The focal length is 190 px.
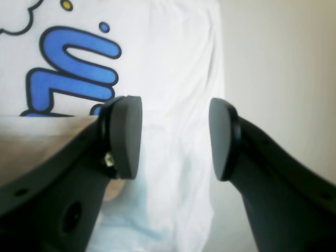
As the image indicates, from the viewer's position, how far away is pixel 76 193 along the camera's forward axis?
2.77 inches

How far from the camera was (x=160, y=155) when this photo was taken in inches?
8.58

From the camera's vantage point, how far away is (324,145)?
0.36 m

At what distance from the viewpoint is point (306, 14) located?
34.3 cm

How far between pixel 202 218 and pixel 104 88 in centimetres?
19.3

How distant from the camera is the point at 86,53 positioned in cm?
18.5

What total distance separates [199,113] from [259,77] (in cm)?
12.5

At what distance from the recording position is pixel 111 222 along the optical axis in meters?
0.19

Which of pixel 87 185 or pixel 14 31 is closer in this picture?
pixel 87 185

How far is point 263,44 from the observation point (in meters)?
0.29

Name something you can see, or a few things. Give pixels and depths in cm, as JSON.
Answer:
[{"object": "blue letters", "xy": [75, 74], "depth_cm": 18.1}, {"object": "T-shirt", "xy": [173, 69], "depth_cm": 22.3}]

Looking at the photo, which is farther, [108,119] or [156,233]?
[156,233]

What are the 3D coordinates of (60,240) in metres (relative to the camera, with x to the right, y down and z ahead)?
(-0.035, 0.038, 0.064)

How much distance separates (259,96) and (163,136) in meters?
0.17

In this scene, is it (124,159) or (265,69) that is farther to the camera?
(265,69)

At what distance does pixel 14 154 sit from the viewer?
0.16 metres

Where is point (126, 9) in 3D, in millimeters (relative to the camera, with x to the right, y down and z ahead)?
(-43, -122, 202)

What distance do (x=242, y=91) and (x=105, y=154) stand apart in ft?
0.78
